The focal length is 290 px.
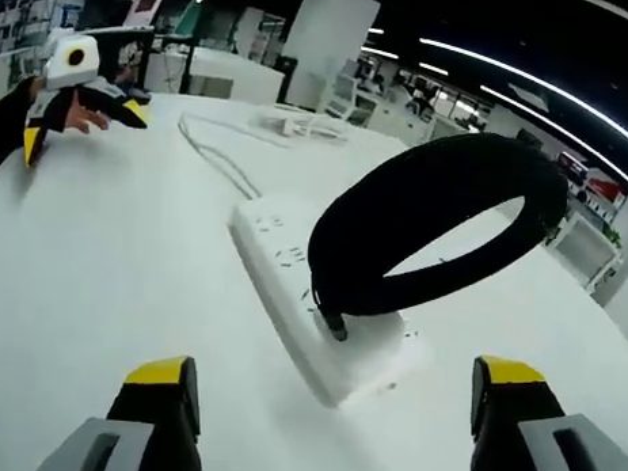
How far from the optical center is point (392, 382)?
0.180 m

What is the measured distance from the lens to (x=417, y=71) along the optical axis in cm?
468.8

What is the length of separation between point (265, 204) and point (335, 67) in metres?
5.184

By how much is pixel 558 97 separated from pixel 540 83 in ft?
1.701

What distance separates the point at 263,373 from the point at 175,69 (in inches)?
86.95

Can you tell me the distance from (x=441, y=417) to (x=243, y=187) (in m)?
0.321

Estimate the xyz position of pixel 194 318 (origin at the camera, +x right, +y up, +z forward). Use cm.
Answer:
(-8.3, -5.6, 17.9)

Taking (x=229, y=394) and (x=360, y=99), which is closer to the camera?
(x=229, y=394)

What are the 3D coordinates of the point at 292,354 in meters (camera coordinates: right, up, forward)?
(-0.016, -0.081, 0.182)

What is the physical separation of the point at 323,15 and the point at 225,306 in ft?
17.299

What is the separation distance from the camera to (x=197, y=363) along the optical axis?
0.504ft

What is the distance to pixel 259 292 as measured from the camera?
0.716ft

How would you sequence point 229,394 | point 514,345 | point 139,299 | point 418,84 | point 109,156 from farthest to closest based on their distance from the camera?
point 418,84 → point 109,156 → point 514,345 → point 139,299 → point 229,394

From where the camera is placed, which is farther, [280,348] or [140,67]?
[140,67]

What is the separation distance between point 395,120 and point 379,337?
10.007 ft

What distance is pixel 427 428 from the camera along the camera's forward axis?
0.155 metres

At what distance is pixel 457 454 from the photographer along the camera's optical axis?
5.44 inches

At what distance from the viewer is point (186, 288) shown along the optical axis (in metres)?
0.197

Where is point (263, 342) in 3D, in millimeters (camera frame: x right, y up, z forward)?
(-35, -72, 183)

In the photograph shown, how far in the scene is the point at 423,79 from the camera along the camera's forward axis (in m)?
4.608

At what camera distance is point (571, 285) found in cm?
49.6

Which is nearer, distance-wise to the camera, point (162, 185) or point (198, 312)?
point (198, 312)

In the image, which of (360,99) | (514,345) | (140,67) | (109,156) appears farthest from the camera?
(360,99)
